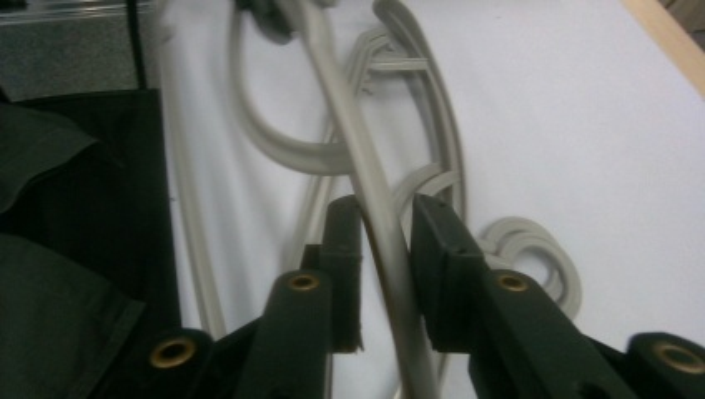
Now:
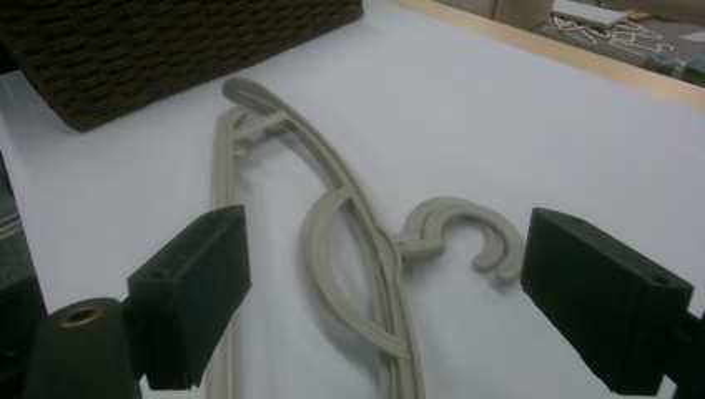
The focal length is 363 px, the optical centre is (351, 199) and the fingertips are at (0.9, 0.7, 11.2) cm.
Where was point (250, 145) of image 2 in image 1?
[376, 76]
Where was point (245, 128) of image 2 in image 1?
[382, 61]
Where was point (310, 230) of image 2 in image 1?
[404, 203]
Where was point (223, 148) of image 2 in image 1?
[356, 74]
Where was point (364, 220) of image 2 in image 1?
[455, 213]
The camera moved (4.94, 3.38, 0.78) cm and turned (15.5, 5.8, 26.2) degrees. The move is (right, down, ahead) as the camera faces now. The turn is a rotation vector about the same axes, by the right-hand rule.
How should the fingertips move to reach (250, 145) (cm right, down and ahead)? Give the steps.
In image 1: (376, 76)
Lens distortion: small
With the camera's turn undone = (376, 76) rotated by (-15.5, -5.8, -26.2) degrees = (307, 185)
Parallax in x = 307 - 250 = 57 px
Pixels from centre = 307 - 351 = -44 px
Depth = (focal length * move right - pixels from centre * move ahead) / parallax = (363 * 4.94 - (-44) * 0.78) / 57 = (1793.22 - (-34.32)) / 57 = 1827.54 / 57 = 32.1 cm
Right of the camera = (x - centre x) * depth / focal length = (250 - 351) * 32.1 / 363 = -8.9 cm
Down from the camera = (y - centre y) * depth / focal length = (145 - 199) * 32.1 / 363 = -4.8 cm
Offset = (right, down, depth) - fingertips = (-8.9, -4.8, 32.1) - (0.9, 0.7, 11.2) = (-9.8, -5.5, 20.9) cm
If I closed now, would that point be between the fingertips? no
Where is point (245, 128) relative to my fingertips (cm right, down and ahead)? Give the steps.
In image 1: (382, 61)
Lens distortion: small
With the camera's turn undone = (382, 61) rotated by (-15.5, -5.8, -26.2) degrees = (306, 170)
Parallax in x = 306 - 245 = 61 px
Pixels from centre = 306 - 351 = -45 px
Depth = (focal length * move right - pixels from centre * move ahead) / parallax = (363 * 4.94 - (-45) * 0.78) / 61 = (1793.22 - (-35.1)) / 61 = 1828.32 / 61 = 30.0 cm
Right of the camera = (x - centre x) * depth / focal length = (245 - 351) * 30.0 / 363 = -8.8 cm
Down from the camera = (y - centre y) * depth / focal length = (128 - 199) * 30.0 / 363 = -5.9 cm
Offset = (right, down, depth) - fingertips = (-8.8, -5.9, 30.0) - (0.9, 0.7, 11.2) = (-9.7, -6.6, 18.8) cm
If I closed now, would that point be between the fingertips? no
